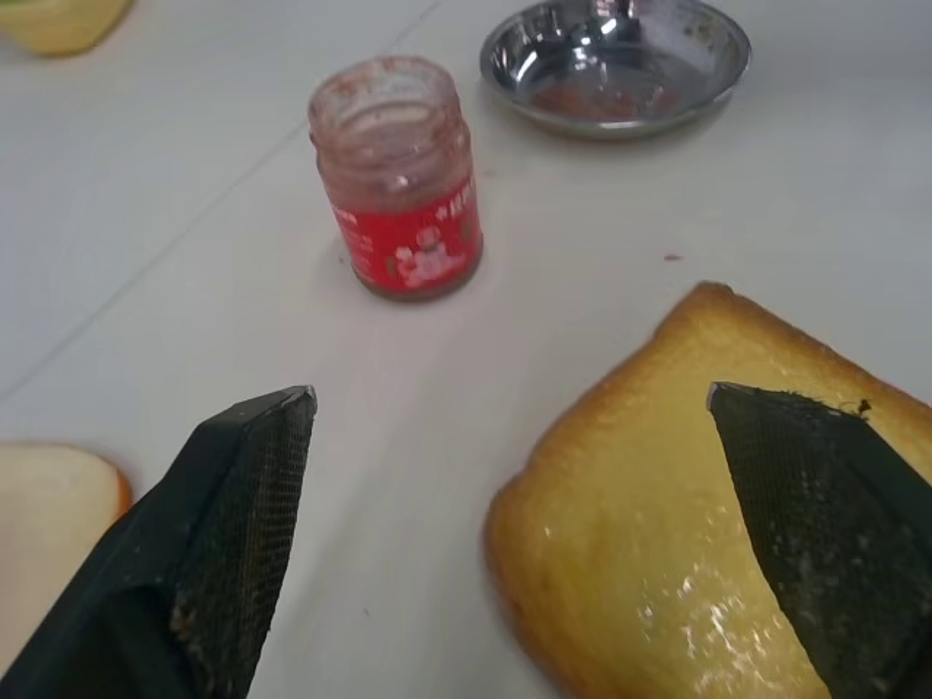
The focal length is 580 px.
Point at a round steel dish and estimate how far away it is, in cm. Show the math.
Position in the image: (593, 69)
Opposite edges: (481, 69), (746, 69)
Span in pixels = 746 - 481 = 265 px
Physical span ≈ 13.5 cm
Depth = focal length * physical span / span in pixels = 580 * 13.5 / 265 = 29.5 cm
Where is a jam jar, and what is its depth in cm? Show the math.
Position in the image: (428, 248)
Opposite edges: (366, 61), (439, 295)
Span in pixels = sqrt((439 - 366)^2 + (295 - 61)^2) = 245 px
Physical span ≈ 9.0 cm
Depth = focal length * physical span / span in pixels = 580 * 9.0 / 245 = 21.3 cm
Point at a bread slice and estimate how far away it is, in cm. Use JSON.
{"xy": [632, 586], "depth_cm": 14.7}
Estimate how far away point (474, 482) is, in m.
0.193
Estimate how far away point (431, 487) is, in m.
0.193
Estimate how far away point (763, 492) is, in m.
0.082
